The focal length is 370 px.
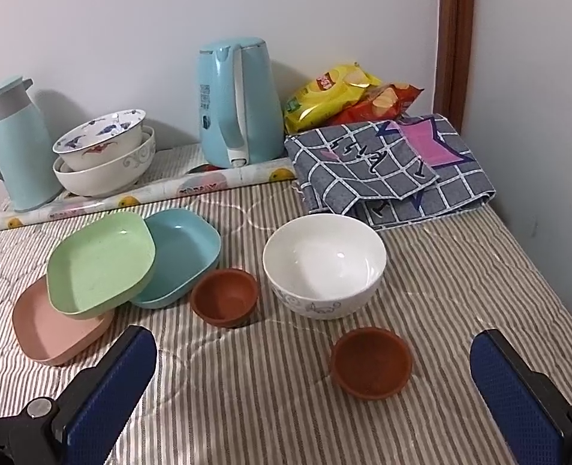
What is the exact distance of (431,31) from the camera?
0.640m

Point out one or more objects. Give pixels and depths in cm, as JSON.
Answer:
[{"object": "blue plate", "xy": [187, 254], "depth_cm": 46.0}, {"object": "white bowl", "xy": [325, 266], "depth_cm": 41.0}, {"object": "green plate", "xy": [100, 264], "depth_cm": 41.7}, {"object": "pink plate", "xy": [58, 332], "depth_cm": 38.0}]

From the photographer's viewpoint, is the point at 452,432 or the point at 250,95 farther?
the point at 250,95

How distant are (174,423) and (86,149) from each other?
0.424m

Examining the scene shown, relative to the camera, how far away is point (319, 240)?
1.364 feet

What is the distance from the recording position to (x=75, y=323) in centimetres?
38.5

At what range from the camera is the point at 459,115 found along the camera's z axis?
2.343ft

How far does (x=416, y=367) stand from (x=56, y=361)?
1.233 feet

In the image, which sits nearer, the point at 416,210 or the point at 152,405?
the point at 152,405

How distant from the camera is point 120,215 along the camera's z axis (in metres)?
0.441

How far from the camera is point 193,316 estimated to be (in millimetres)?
397

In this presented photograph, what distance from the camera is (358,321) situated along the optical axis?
1.221 ft

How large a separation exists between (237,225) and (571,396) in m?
0.463

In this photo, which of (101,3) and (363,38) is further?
(363,38)

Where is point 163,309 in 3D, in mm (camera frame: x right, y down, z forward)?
(-142, 89, 405)

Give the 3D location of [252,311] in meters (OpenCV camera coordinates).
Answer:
(-0.034, 0.079, 0.366)

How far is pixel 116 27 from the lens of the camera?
55.8 centimetres

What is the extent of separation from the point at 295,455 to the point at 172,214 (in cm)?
34.7
